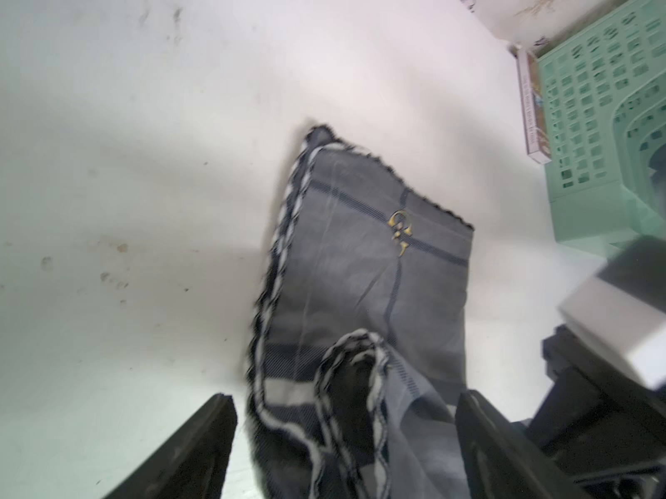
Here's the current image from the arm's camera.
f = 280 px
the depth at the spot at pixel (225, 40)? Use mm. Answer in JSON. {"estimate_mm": 194}
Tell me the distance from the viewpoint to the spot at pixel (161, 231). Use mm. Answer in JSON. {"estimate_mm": 158}
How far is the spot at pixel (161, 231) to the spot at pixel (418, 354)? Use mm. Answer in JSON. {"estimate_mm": 207}
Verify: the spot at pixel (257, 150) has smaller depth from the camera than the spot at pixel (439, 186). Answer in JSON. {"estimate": true}
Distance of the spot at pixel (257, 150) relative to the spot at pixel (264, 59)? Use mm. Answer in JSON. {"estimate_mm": 69}
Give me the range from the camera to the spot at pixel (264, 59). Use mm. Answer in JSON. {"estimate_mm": 207}
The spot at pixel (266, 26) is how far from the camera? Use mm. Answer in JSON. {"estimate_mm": 212}
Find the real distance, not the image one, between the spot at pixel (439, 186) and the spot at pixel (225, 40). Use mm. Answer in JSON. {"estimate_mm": 221}
